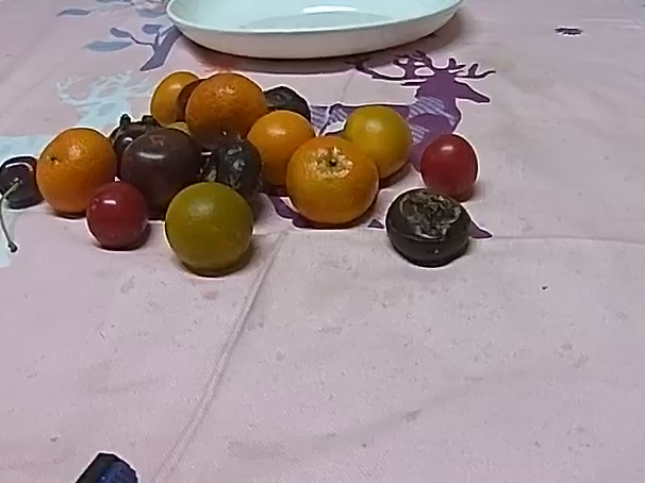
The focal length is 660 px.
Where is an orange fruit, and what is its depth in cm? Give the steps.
Position in the image: (328, 180)
Edge pixels: (286, 180), (378, 180)
Size in the image = 378 - 286 = 92 px
Actual size: about 4.1 cm
Depth = focal length * actual size / size in the image = 660 * 4.1 / 92 = 29.4 cm
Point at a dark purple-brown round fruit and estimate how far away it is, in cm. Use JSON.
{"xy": [163, 161], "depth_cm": 29.2}
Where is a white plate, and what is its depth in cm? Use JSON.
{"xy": [298, 7], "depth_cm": 56.8}
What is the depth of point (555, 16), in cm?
56.4
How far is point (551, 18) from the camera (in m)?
0.559
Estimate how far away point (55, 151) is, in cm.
29.0
